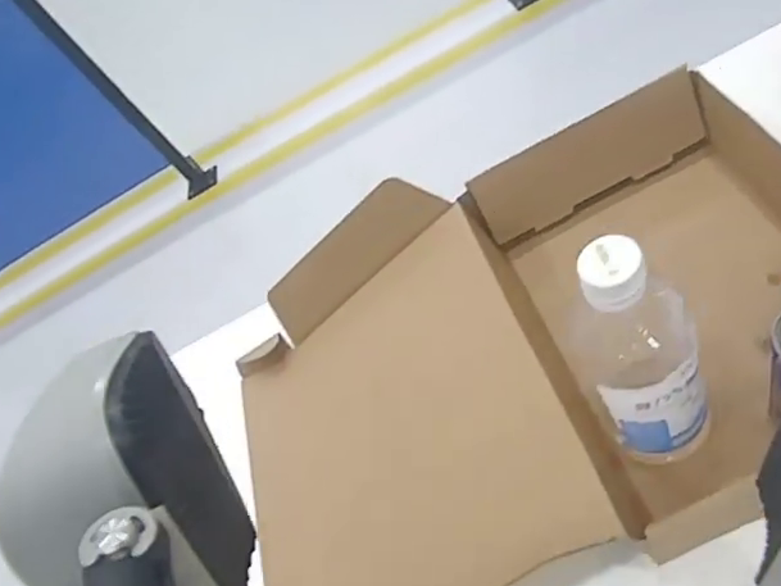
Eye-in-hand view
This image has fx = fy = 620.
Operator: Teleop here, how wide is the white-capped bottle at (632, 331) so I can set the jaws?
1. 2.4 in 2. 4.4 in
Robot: 1. 2.4 in
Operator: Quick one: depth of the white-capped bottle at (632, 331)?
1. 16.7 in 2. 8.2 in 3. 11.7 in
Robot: 3. 11.7 in
